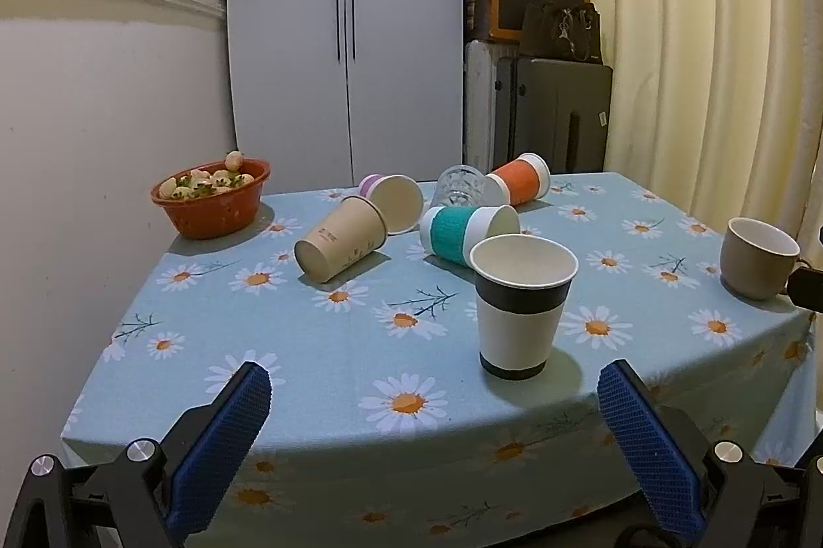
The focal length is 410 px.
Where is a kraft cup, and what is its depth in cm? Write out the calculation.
Position in the image: (352, 231)
Edge pixels: (298, 263), (379, 211)
Apparent span = sqrt((379 - 298)^2 + (263 - 211)^2) = 96 px
True span ≈ 10.4 cm
Depth = focal length * true span / apparent span = 410 * 10.4 / 96 = 44.4 cm
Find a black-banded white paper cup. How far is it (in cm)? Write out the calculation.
Position in the image: (506, 267)
Edge pixels: (487, 371), (532, 236)
Apparent span = sqrt((532 - 487)^2 + (371 - 236)^2) = 142 px
True span ≈ 10.8 cm
Depth = focal length * true span / apparent span = 410 * 10.8 / 142 = 31.2 cm
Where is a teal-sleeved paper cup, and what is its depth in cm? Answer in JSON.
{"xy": [451, 231], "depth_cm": 42.2}
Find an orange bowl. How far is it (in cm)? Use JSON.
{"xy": [211, 216], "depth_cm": 48.1}
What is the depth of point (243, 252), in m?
0.477
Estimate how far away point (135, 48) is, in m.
0.716
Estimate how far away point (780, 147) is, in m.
0.709
